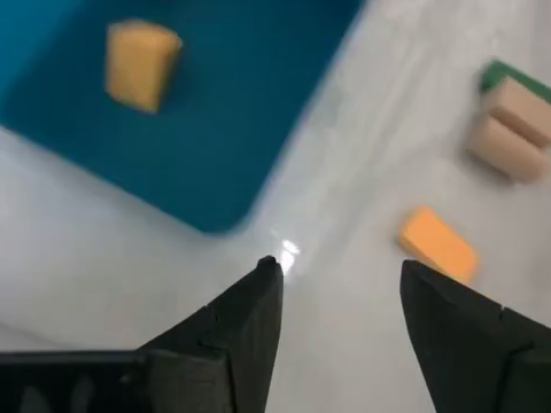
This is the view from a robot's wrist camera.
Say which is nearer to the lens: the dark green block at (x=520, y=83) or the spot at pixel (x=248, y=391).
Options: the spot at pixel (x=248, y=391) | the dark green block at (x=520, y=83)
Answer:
the spot at pixel (x=248, y=391)
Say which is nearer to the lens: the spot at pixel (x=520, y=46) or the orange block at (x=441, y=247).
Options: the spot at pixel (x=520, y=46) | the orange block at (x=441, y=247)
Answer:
the orange block at (x=441, y=247)
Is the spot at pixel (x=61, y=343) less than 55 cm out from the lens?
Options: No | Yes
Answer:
Yes
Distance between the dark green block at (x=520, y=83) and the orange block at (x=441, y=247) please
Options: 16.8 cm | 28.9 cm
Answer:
16.8 cm
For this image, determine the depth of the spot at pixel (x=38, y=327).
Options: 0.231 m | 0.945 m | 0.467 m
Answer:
0.231 m
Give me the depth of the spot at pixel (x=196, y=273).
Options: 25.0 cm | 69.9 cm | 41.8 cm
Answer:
25.0 cm
